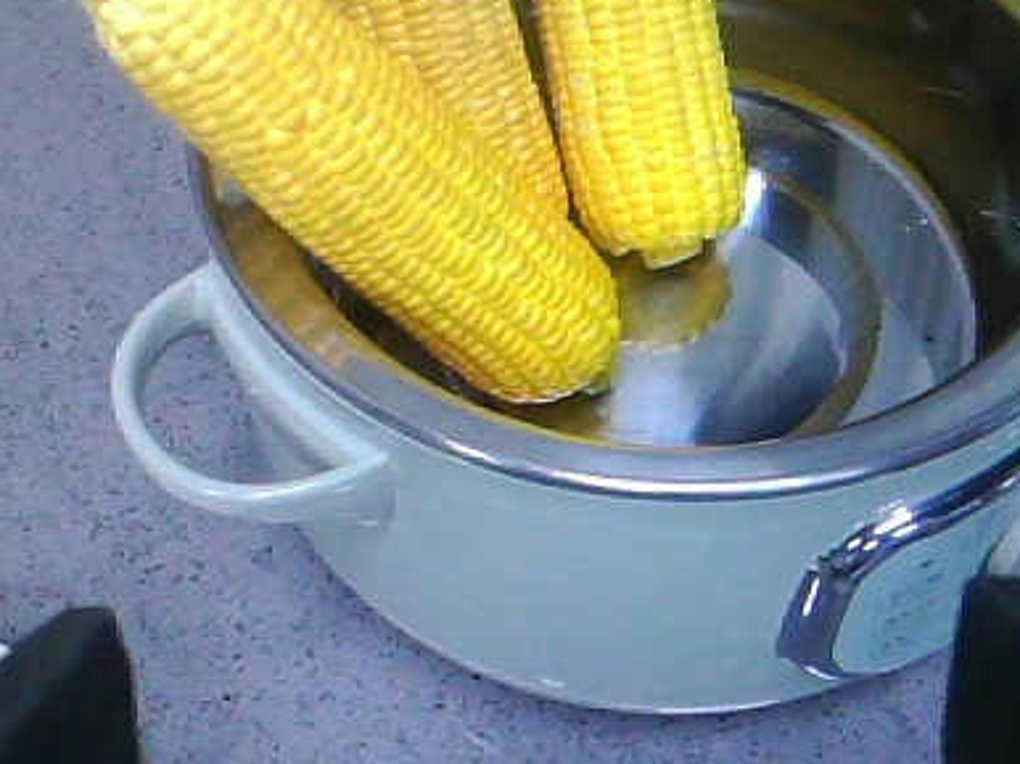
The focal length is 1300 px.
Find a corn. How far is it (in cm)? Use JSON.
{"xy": [294, 101], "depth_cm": 27.7}
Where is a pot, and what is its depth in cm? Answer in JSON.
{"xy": [746, 530], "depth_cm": 26.8}
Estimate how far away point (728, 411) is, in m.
0.398
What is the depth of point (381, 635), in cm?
38.7
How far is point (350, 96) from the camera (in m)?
0.284
